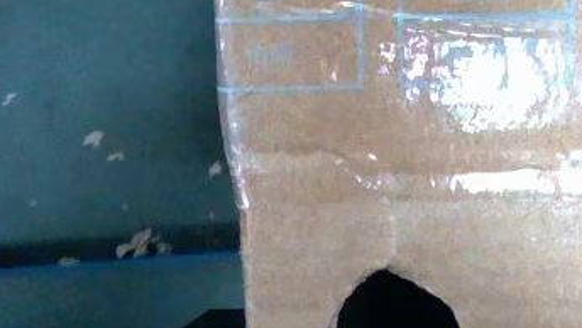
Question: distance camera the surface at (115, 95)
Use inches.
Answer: Approx. 13.2 in

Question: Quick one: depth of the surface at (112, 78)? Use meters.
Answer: Approx. 0.334 m

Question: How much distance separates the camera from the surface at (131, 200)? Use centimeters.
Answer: Approx. 34.4 cm

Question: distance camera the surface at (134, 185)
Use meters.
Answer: Approx. 0.343 m

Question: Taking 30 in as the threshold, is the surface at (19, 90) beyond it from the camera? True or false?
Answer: False

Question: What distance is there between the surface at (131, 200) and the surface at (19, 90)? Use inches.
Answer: Approx. 2.5 in

